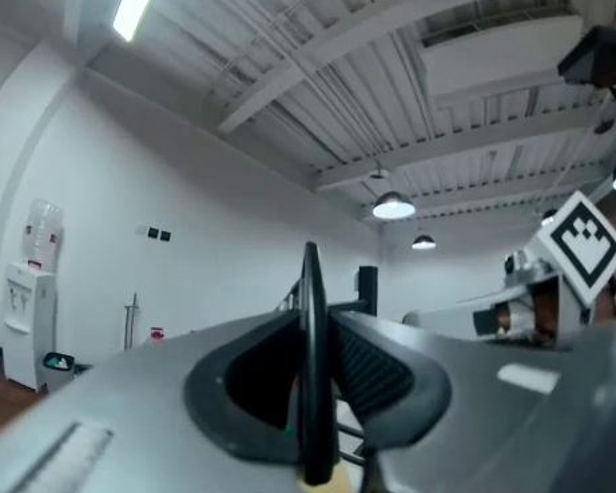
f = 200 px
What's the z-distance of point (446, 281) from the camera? 451.8cm.
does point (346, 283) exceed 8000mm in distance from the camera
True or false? False.
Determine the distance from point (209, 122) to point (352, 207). 339.0cm.
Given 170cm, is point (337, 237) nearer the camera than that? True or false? False.
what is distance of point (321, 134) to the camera 232.3cm.
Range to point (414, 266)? 509.9cm.
